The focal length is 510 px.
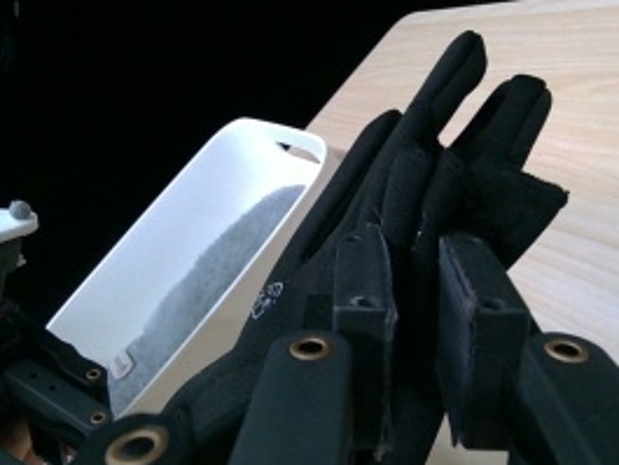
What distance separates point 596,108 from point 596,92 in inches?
0.68

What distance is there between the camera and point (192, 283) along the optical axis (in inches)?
17.55

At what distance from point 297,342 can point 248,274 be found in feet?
0.808

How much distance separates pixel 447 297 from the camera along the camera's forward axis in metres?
0.085

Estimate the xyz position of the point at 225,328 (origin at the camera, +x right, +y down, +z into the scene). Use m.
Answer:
(-0.051, 0.059, 0.318)

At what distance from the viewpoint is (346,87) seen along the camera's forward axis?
602 millimetres

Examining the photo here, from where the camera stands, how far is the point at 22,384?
0.679 ft

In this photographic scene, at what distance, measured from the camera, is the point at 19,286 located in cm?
105.7

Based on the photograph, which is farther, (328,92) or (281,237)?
(328,92)

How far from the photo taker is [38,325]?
0.229 meters

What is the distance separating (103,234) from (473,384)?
3.703 feet

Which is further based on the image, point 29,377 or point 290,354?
point 29,377

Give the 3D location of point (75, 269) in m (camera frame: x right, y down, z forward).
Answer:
(-0.481, 0.077, 1.099)

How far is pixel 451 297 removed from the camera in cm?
8.2

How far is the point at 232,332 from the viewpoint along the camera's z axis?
0.322 meters

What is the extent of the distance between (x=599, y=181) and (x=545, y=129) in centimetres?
6.9

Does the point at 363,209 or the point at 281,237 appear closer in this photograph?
the point at 363,209

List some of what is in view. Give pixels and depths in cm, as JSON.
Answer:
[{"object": "bin", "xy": [213, 183], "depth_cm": 49.2}]
